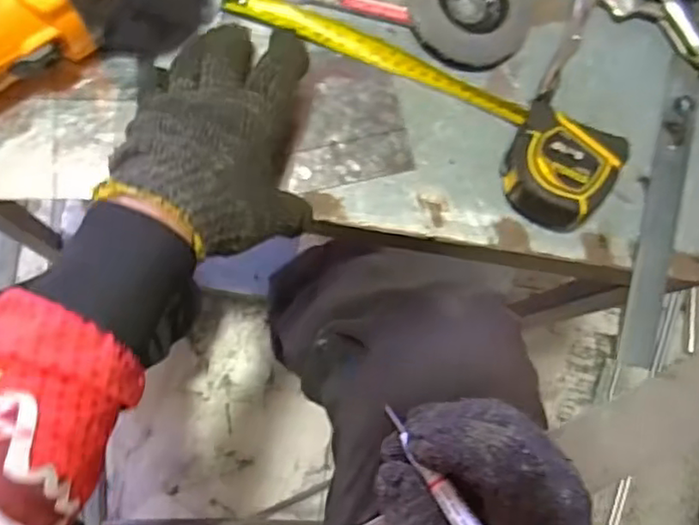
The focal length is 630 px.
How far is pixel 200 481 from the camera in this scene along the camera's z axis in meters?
0.913

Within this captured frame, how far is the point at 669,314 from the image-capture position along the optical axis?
107.2 cm

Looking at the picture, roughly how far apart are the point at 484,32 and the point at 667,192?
177mm

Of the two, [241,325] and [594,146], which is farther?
[241,325]

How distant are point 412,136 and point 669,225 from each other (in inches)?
7.73

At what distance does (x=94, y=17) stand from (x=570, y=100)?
0.341 metres

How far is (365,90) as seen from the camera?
47.7 centimetres

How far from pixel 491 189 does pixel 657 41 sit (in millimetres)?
171

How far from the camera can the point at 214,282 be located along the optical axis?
82.4 cm

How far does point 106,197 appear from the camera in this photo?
0.331 metres

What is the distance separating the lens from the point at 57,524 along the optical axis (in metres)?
0.267

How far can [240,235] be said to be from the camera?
36.1 cm

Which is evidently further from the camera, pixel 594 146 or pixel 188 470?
pixel 188 470

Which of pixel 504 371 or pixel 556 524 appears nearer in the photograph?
pixel 556 524

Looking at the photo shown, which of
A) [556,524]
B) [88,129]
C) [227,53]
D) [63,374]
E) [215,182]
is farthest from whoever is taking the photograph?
[88,129]

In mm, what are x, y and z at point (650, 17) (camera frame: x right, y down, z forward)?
(218, -174, 503)

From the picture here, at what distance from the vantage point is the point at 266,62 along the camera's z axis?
0.393 m

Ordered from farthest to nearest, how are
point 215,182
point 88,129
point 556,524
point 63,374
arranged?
1. point 88,129
2. point 215,182
3. point 63,374
4. point 556,524

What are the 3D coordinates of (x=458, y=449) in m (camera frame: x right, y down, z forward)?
(0.044, 0.077, 0.251)

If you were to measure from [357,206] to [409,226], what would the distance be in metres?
0.040

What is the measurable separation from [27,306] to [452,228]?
290mm

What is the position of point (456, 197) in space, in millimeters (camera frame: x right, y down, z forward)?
(75, -44, 469)

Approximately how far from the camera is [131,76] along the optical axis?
455mm
